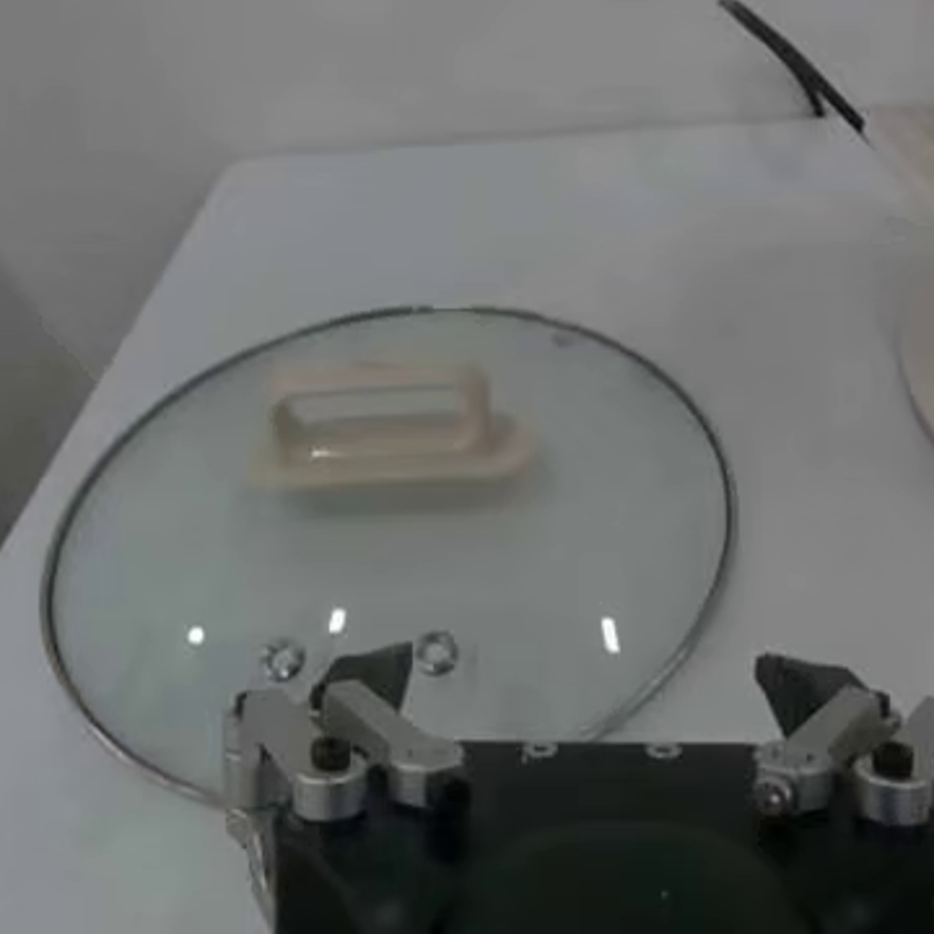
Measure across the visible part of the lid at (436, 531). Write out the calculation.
Real size ~ 26.9 cm
Opposite edges: (44, 598), (730, 482)
Size in the image = sqrt((730 - 44)**2 + (598 - 482)**2) = 696 px
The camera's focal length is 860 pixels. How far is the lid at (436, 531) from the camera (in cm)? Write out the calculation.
Distance = focal length * real size / size in the image = 860 * 26.9 / 696 = 33.2 cm
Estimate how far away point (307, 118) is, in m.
0.607
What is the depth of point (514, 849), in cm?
13.5
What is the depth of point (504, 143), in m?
0.615
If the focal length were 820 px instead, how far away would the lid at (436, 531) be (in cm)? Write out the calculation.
Distance = focal length * real size / size in the image = 820 * 26.9 / 696 = 31.7 cm
